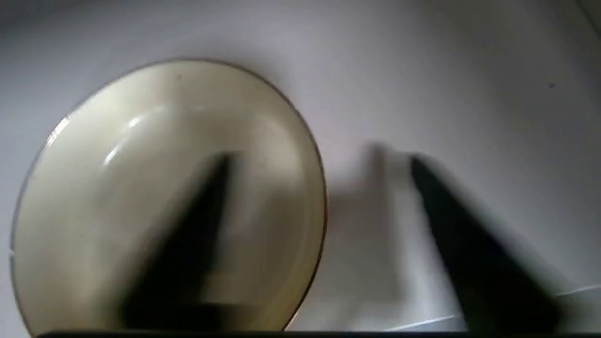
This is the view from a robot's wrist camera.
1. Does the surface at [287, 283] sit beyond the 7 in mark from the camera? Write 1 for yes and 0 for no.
0
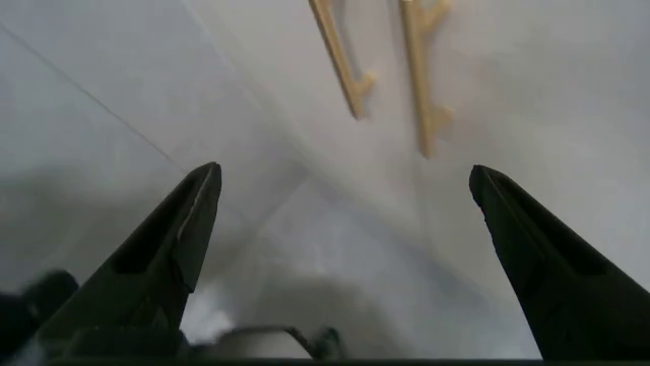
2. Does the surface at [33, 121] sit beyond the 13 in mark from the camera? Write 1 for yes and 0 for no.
1
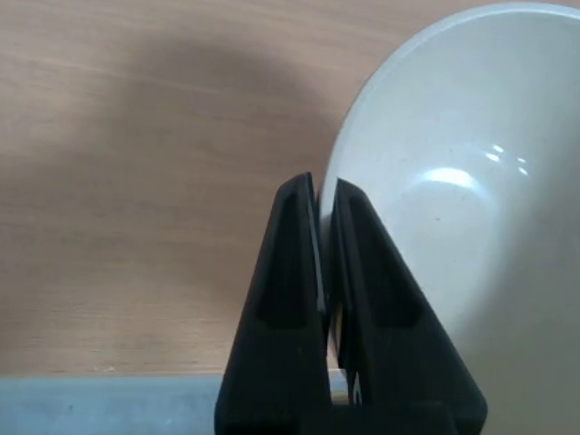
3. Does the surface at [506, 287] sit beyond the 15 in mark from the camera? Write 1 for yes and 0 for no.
0
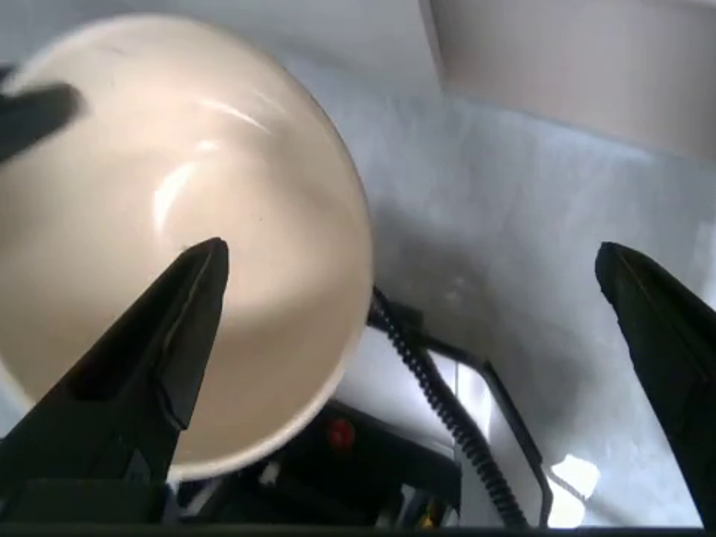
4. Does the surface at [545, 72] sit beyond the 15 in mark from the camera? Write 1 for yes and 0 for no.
1
